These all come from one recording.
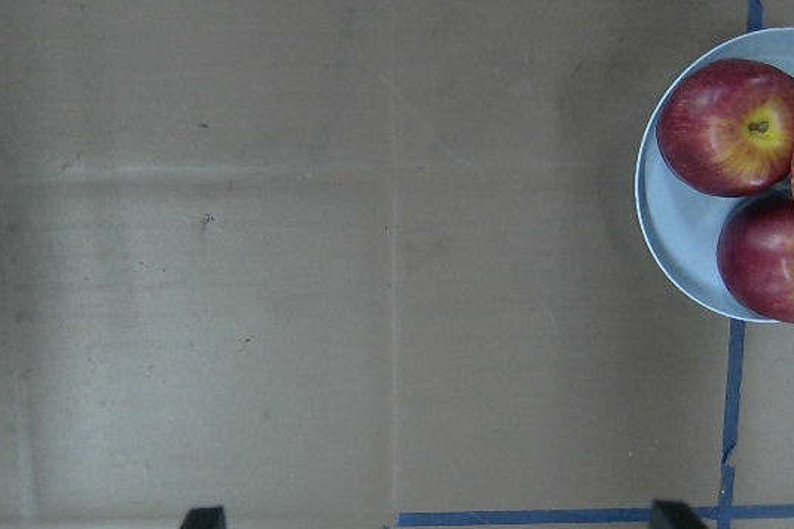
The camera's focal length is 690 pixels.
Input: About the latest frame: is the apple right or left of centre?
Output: right
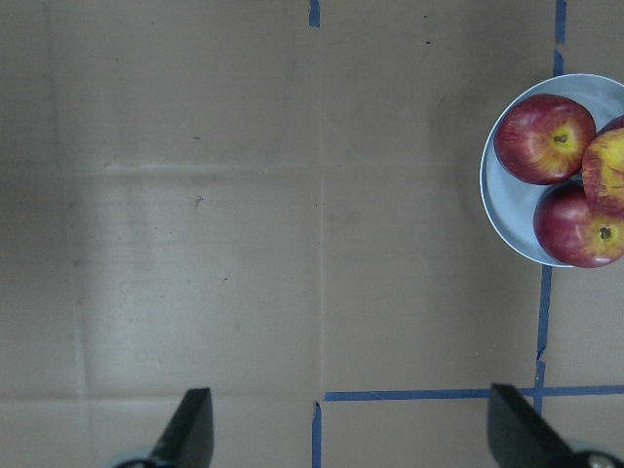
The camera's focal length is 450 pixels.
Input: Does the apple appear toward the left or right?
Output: right
